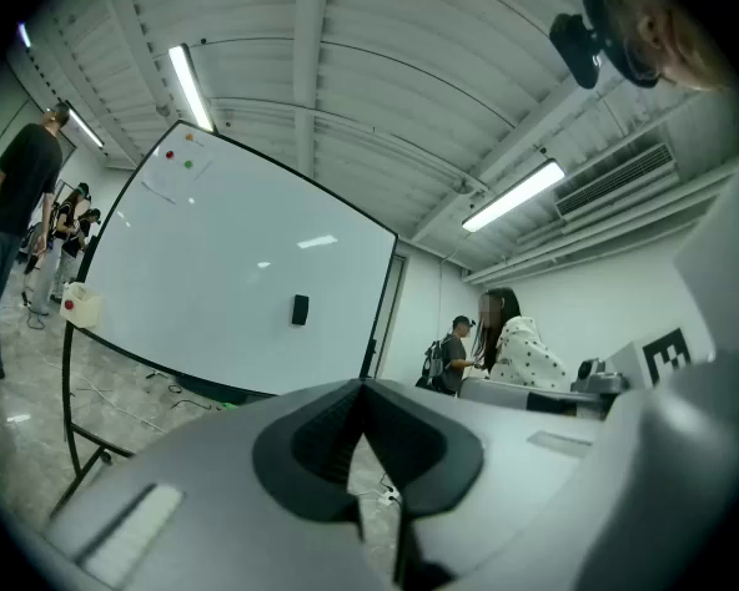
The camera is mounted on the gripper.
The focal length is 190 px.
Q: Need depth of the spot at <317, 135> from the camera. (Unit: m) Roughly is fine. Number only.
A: 1.5
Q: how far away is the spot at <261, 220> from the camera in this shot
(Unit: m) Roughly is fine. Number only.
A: 0.5
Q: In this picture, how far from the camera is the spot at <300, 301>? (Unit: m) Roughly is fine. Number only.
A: 0.6
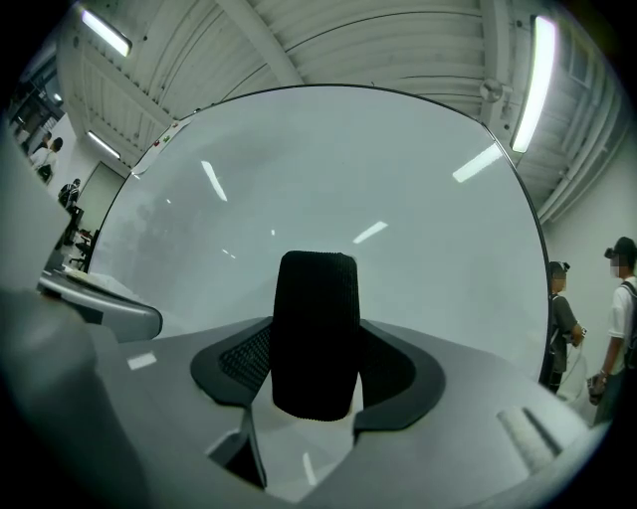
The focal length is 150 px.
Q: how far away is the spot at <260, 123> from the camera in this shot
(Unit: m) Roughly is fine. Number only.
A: 0.2
